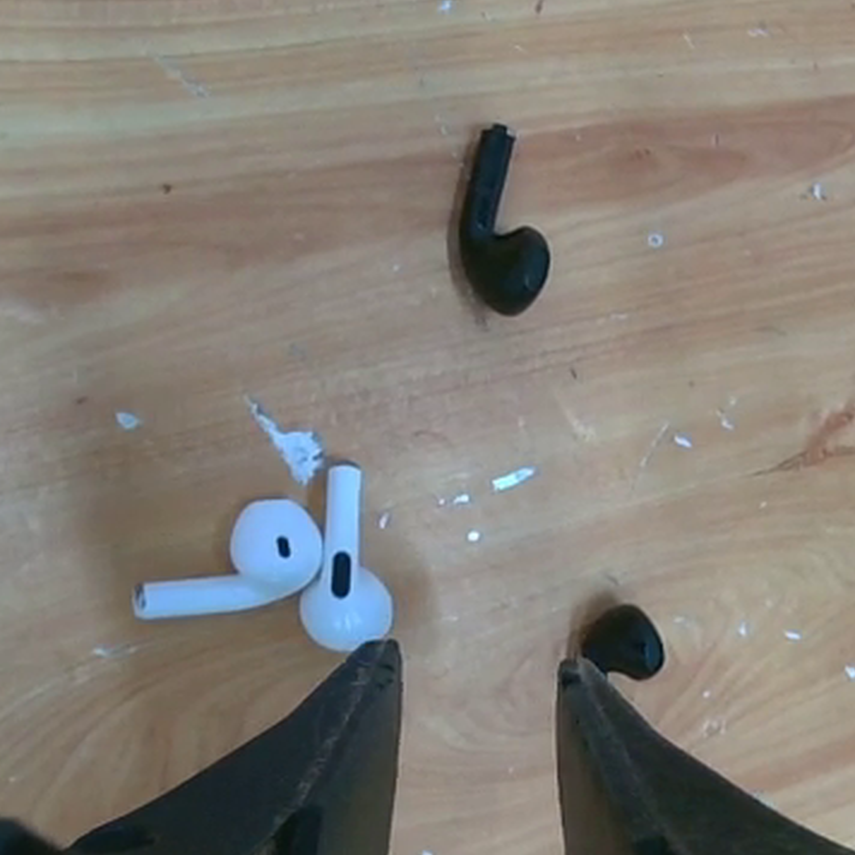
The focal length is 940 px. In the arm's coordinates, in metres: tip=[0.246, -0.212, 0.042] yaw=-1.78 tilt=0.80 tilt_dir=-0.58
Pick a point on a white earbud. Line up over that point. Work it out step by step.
White earbud: pixel (277, 541)
Going straight down, the gripper lands at: (413, 628)
Offset right in the picture ≈ -0.026 m
Offset up in the picture ≈ 0.018 m
Picture right, in the arm's axes = (cos(yaw), sin(yaw)) = (cos(-1.78), sin(-1.78)) = (-0.208, -0.978)
Picture up, in the arm's axes = (-sin(yaw), cos(yaw)) = (0.978, -0.208)
Move = offset right × picture right + offset up × picture up = -0.026 × (-0.208, -0.978) + 0.018 × (0.978, -0.208) = (0.023, 0.022) m
Goal = tip + move = (0.246, -0.212) + (0.023, 0.022) = (0.269, -0.190) m
Length of the move = √(0.023² + 0.022²) = 0.032 m
Lined up already (within 0.02 m)? 0.032 ≥ 0.02, so no
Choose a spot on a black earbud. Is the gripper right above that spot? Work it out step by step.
Black earbud: pixel (505, 265)
Going straight down, the gripper lands at: (413, 628)
Offset right in the picture ≈ 0.012 m
Offset up in the picture ≈ 0.066 m
Picture right, in the arm's axes = (cos(yaw), sin(yaw)) = (cos(-1.78), sin(-1.78)) = (-0.208, -0.978)
Picture up, in the arm's axes = (-sin(yaw), cos(yaw)) = (0.978, -0.208)
Move = offset right × picture right + offset up × picture up = 0.012 × (-0.208, -0.978) + 0.066 × (0.978, -0.208) = (0.062, -0.025) m
Goal = tip + move = (0.246, -0.212) + (0.062, -0.025) = (0.308, -0.237) m
Length of the move = √(0.062² + (-0.025)²) = 0.067 m
Lined up (within 0.02 m)? 0.067 ≥ 0.02, so no
